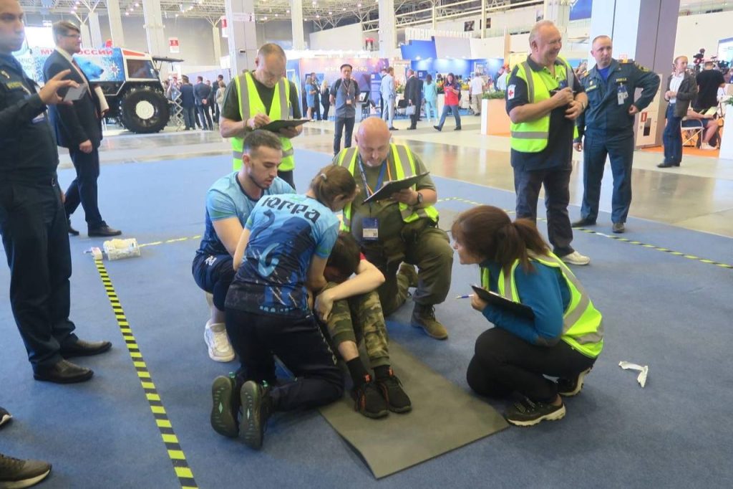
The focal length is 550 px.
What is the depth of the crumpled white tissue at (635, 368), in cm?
252.5
